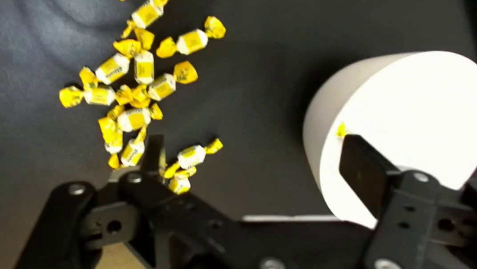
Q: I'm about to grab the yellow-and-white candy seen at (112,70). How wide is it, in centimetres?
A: 1.7cm
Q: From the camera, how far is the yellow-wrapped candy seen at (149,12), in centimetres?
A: 24.7cm
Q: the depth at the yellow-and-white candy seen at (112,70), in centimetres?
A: 26.0cm
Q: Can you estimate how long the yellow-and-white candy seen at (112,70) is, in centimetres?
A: 3.0cm
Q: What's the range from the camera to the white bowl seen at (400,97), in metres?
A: 0.325m
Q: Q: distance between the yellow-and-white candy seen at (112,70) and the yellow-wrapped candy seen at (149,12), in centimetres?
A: 5.4cm
